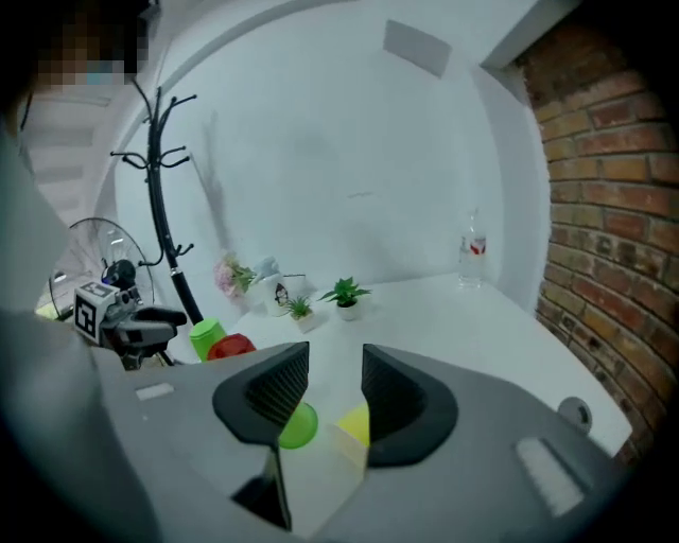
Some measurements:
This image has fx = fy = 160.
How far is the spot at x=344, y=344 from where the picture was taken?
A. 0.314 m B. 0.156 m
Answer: A. 0.314 m
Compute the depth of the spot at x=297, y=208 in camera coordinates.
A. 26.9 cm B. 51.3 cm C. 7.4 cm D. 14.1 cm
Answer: B. 51.3 cm
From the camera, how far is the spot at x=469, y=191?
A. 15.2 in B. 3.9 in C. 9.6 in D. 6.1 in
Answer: A. 15.2 in
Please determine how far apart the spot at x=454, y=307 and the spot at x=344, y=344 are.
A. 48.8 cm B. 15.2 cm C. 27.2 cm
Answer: C. 27.2 cm
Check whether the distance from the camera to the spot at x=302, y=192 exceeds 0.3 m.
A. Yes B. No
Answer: A. Yes
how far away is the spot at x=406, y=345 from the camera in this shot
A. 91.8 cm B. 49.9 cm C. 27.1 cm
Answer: C. 27.1 cm
